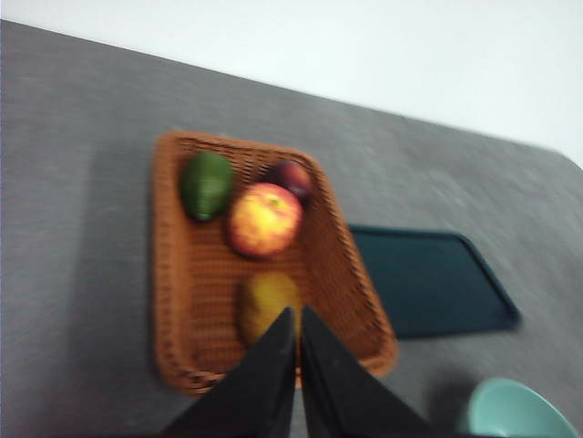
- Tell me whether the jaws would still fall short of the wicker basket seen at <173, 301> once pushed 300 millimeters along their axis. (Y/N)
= N.
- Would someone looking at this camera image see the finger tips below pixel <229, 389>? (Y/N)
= N.
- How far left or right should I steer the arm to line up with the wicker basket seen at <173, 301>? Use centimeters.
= left 9.4
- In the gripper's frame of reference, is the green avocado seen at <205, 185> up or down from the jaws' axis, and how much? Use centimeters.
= down 4.1
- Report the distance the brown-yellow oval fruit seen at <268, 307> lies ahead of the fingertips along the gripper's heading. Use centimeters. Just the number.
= 18.9
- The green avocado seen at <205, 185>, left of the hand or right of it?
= left
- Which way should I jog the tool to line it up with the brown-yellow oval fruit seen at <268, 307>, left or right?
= left
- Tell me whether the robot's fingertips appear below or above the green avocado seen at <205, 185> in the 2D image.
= Below.
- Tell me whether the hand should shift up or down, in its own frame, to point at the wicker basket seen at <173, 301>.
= down
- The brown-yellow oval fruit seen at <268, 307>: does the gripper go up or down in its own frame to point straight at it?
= down
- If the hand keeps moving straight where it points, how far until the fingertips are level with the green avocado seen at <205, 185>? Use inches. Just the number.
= 11.5
